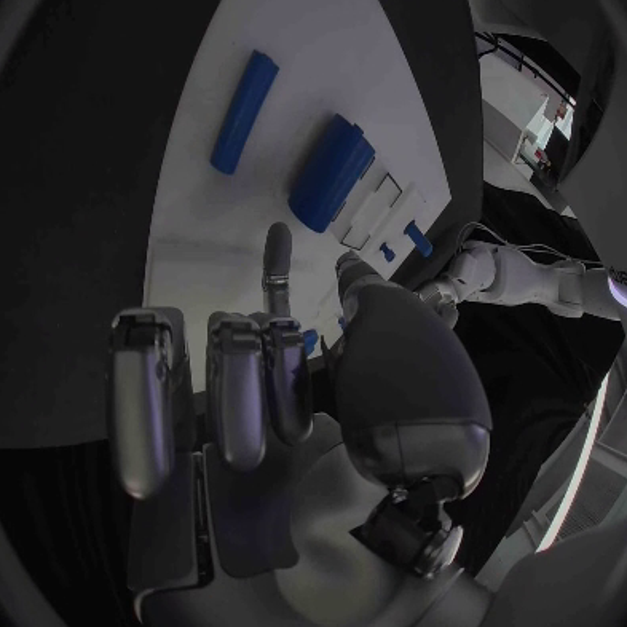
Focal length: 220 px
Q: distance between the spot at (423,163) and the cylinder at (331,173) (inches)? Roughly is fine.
6

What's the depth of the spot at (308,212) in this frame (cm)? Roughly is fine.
13

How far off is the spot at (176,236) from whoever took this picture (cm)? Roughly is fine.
12

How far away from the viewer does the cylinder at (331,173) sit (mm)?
119

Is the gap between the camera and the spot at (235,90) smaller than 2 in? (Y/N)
N

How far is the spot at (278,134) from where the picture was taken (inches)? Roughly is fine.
4

